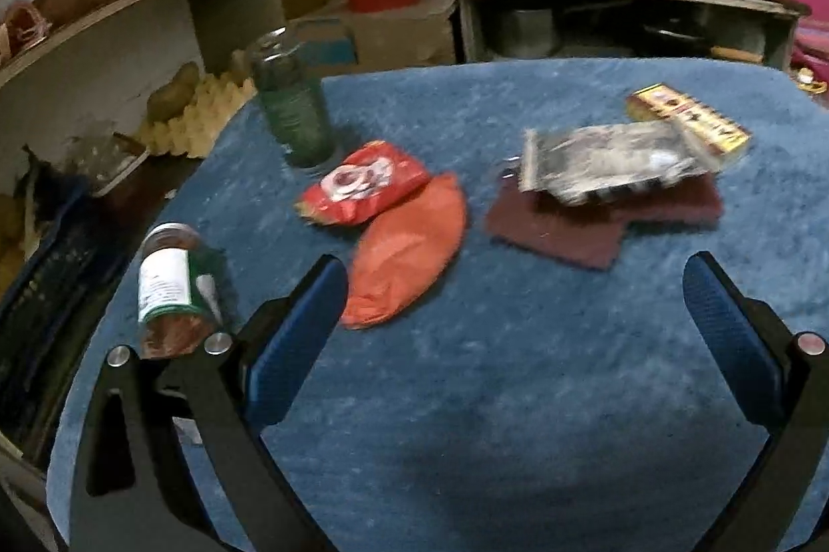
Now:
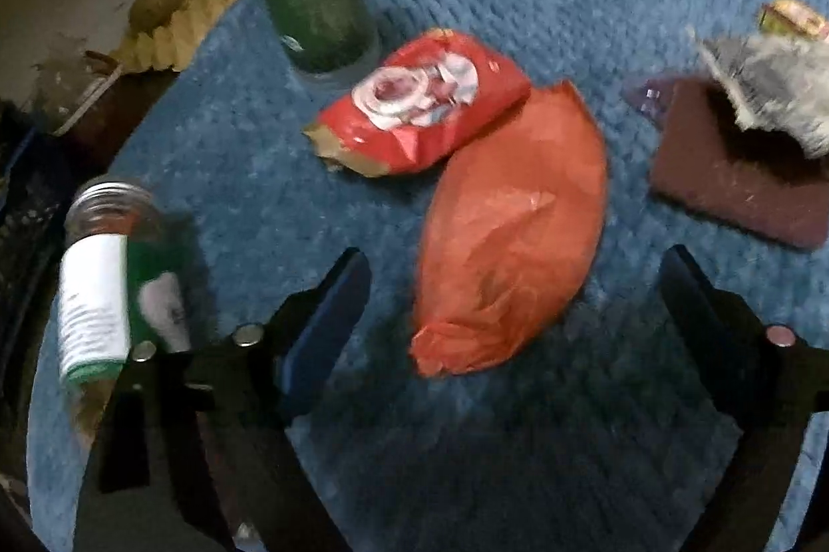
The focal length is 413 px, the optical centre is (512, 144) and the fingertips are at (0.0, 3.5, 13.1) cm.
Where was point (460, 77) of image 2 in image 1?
[382, 171]
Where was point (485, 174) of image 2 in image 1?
[393, 226]
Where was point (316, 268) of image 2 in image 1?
[296, 277]
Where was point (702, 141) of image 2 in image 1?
[519, 202]
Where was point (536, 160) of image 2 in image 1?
[424, 219]
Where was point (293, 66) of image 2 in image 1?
[286, 163]
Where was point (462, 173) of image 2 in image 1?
[380, 225]
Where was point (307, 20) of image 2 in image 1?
[294, 135]
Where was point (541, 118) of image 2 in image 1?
[431, 195]
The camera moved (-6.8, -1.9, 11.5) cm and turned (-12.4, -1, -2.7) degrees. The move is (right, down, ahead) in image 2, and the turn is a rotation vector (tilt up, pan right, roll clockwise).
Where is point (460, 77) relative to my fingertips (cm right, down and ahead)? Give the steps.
Match in image 1: (382, 171)
Lens distortion: too large to triangulate
Depth ≈ 19.1 cm
Right of the camera = (x − centre x) × depth ÷ focal length = (460 − 512) × 19.1 ÷ 413 = -2.4 cm
Down from the camera = (y − centre y) × depth ÷ focal length = (77 − 144) × 19.1 ÷ 413 = -3.1 cm
From the fingertips = (right, down, depth) − fingertips = (-2.4, -3.1, 19.1) − (0.0, 3.5, 13.1) = (-2.4, -6.6, 6.0) cm
Between the fingers? no
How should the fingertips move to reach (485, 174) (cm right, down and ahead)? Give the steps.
Match in image 1: (393, 226)
Lens distortion: too large to triangulate
Depth ≈ 15.9 cm
Right of the camera = (x − centre x) × depth ÷ focal length = (485 − 512) × 15.9 ÷ 413 = -1.0 cm
Down from the camera = (y − centre y) × depth ÷ focal length = (174 − 144) × 15.9 ÷ 413 = 1.2 cm
From the fingertips = (right, down, depth) − fingertips = (-1.0, 1.2, 15.9) − (0.0, 3.5, 13.1) = (-1.0, -2.3, 2.8) cm
Between the fingers? no
